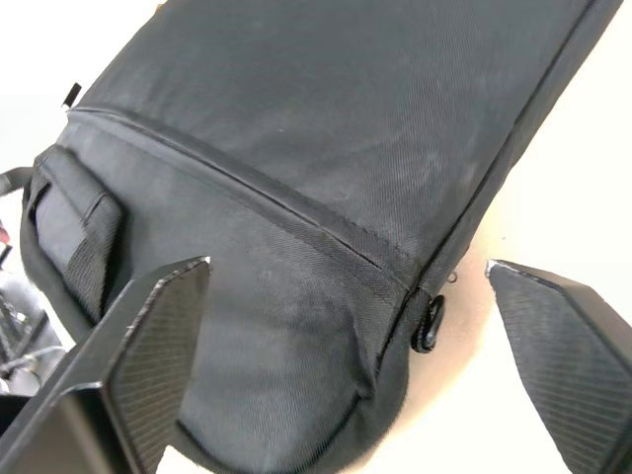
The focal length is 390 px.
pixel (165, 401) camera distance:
7.1 cm
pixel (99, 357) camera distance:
6.0 cm
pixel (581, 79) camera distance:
15.1 cm
